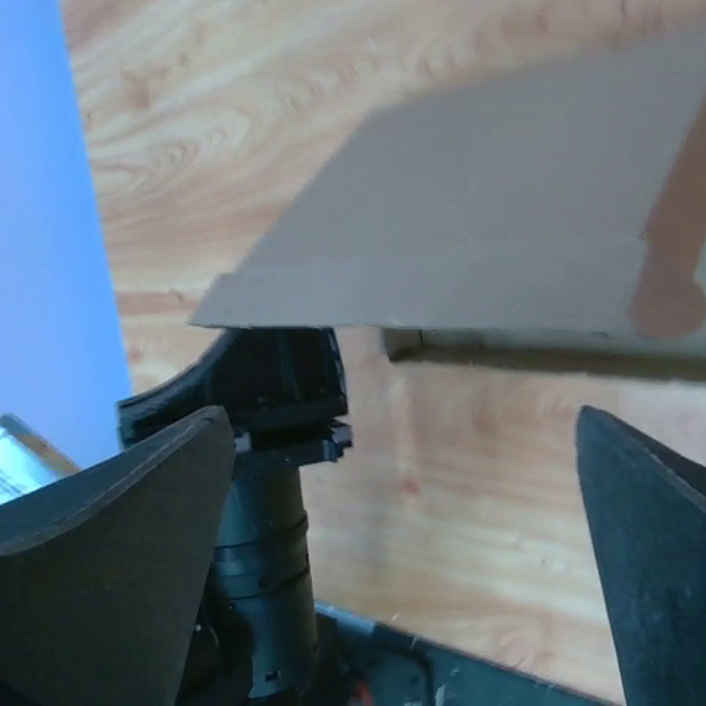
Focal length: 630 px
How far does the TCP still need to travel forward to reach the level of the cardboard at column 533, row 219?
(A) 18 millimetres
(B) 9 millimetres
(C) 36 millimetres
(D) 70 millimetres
(D) 70 millimetres
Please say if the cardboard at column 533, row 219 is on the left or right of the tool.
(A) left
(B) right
(B) right
